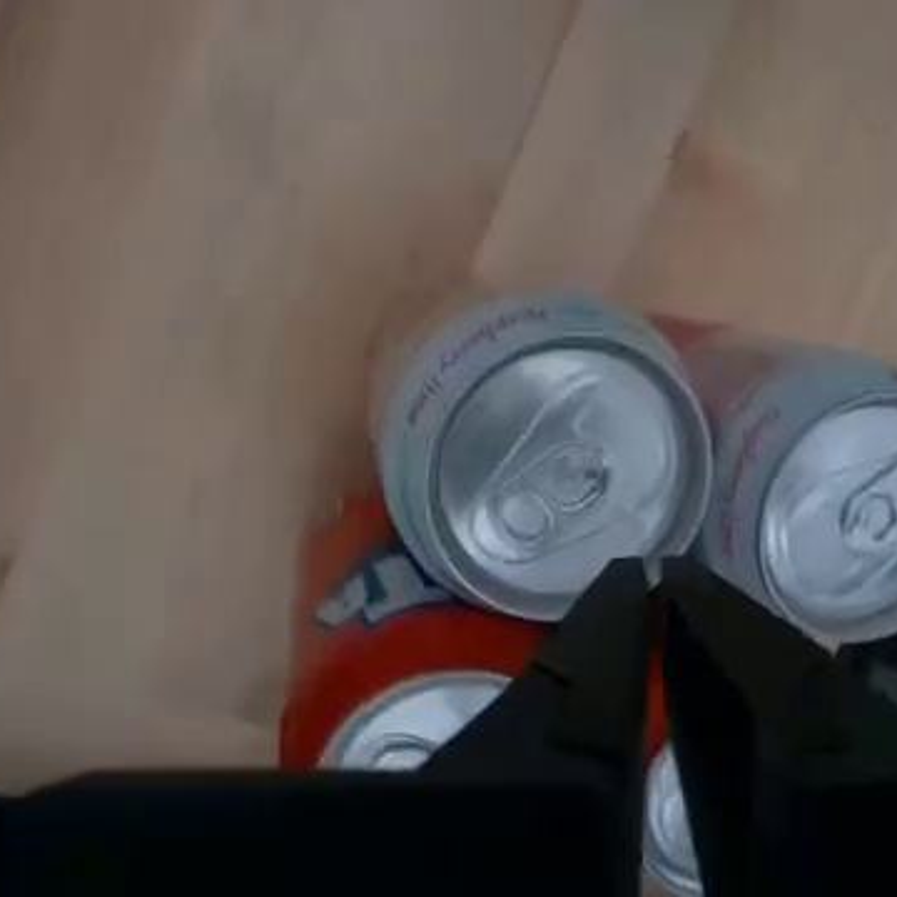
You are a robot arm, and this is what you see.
**Question:** If this photo is mirrored horizontally, which side of the can tops at (624, 539) will the red can at (389, 711) be on, left or right?
**Answer:** right

**Question:** If the arm adds an item to the right end of the row formed by the can tops at (624, 539) and the red can at (389, 711), which one does it go next to, the can tops at (624, 539) or the red can at (389, 711)?
**Answer:** the can tops

